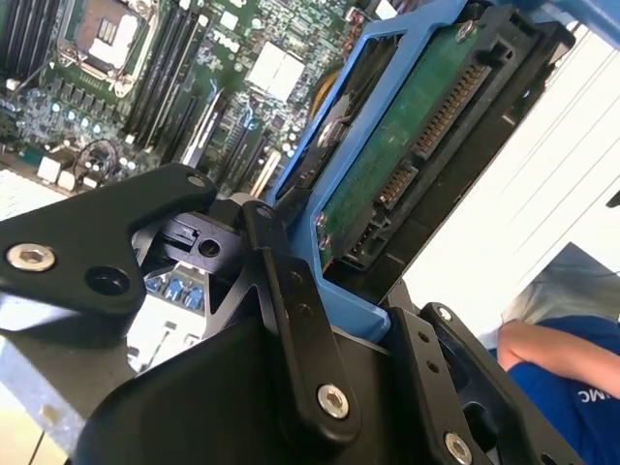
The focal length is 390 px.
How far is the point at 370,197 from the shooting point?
0.112m

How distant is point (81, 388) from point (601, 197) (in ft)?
2.081

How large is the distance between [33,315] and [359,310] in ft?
0.247

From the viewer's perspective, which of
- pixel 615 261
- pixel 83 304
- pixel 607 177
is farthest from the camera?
pixel 615 261

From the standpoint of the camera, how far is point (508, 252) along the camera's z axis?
542 mm

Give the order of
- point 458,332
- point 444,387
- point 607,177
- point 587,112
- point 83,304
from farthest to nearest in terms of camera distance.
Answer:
point 607,177, point 587,112, point 458,332, point 444,387, point 83,304

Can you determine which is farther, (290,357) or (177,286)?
(177,286)

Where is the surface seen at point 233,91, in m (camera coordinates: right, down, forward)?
(-0.077, -0.144, 0.396)

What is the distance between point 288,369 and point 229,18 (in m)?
0.384

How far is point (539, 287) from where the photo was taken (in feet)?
3.125

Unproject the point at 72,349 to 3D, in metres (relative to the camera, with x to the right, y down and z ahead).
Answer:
(-0.040, 0.020, 0.065)

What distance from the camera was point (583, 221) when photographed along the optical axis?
533 millimetres

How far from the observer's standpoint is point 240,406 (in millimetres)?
66

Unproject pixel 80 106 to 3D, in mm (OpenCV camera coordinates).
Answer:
(-237, -129, 395)

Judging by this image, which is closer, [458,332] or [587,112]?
[458,332]

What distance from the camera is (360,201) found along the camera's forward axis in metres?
0.116

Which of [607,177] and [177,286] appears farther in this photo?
[607,177]

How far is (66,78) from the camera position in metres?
0.383

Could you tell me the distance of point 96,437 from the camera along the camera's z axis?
0.171 feet

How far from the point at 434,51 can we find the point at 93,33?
1.235 feet

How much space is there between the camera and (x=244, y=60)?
38.4 cm

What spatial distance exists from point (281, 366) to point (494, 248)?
53.7 centimetres
